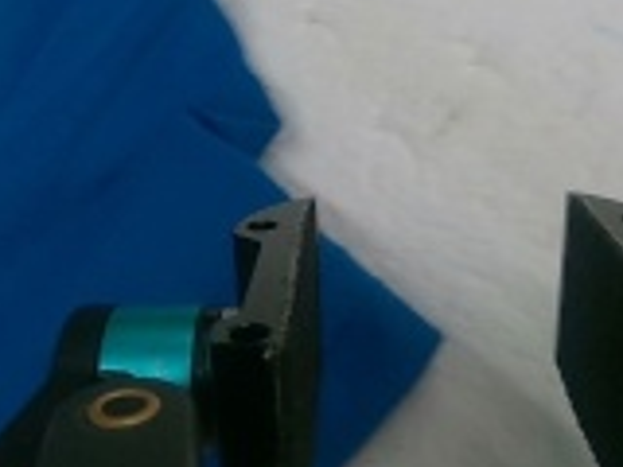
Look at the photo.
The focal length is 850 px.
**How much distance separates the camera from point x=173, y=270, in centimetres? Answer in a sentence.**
From the viewpoint of this photo, point x=173, y=270 is 14.0 cm away.

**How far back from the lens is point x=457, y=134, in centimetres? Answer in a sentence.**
Looking through the camera, point x=457, y=134 is about 13.7 cm away.

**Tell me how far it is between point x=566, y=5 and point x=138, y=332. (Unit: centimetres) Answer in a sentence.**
As the crow flies, point x=566, y=5 to point x=138, y=332 is 9.7 cm.

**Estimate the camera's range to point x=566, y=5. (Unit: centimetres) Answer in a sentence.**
Point x=566, y=5 is at a depth of 14.2 cm.

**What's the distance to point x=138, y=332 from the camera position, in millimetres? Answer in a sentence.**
In this image, the depth of point x=138, y=332 is roughly 83 mm.

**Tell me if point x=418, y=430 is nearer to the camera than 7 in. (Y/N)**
Y

